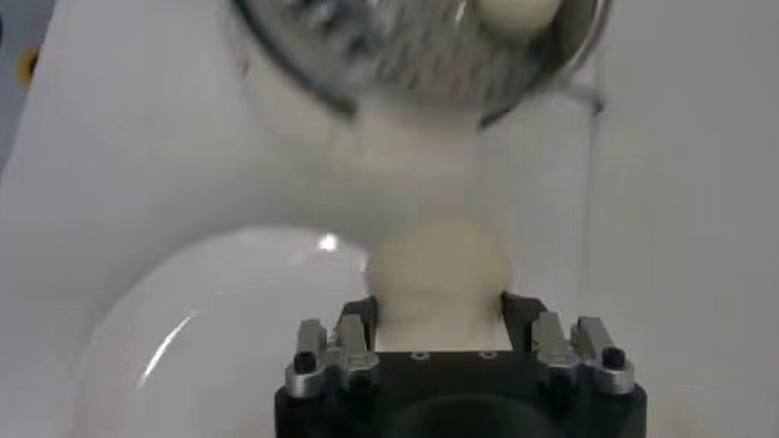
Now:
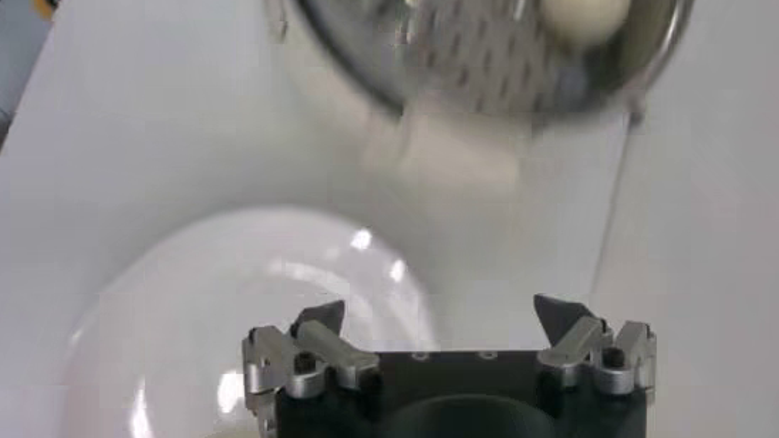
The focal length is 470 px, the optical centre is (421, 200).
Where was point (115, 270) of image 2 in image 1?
[109, 306]
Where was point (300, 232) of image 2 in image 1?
[284, 249]
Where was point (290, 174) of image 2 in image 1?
[269, 196]
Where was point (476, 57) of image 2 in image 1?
[425, 61]
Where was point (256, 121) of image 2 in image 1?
[232, 150]
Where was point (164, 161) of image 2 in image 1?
[147, 197]
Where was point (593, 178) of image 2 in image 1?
[565, 169]
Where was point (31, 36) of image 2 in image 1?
[19, 109]
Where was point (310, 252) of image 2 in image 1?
[296, 268]
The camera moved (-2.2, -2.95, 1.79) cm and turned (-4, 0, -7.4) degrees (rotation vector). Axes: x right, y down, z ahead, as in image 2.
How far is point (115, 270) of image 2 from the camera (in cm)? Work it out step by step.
Same point in image 1: (109, 306)
Lens distortion: small
Corrected for the turn = (109, 306) rotated by (4, 0, 7.4) degrees = (103, 232)
Parallax in y = 232 - 270 = -38 px
Pixels from centre = 232 - 200 = 32 px
Depth = (focal length * move down - pixels from centre * move ahead) / parallax = (470 * (-2.95) - 32 * 1.79) / (-38) = (-1386.5 - 57.28) / (-38) = -1443.78 / (-38) = 38.0 cm
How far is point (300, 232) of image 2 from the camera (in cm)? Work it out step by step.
Same point in image 1: (284, 249)
Lens distortion: small
Corrected for the turn = (284, 249) rotated by (4, 0, 7.4) degrees = (281, 198)
Parallax in y = 198 - 232 = -34 px
Pixels from centre = 198 - 200 = -2 px
Depth = (focal length * move down - pixels from centre * move ahead) / parallax = (470 * (-2.95) - (-2) * 1.79) / (-34) = (-1386.5 - (-3.58)) / (-34) = -1382.92 / (-34) = 40.7 cm
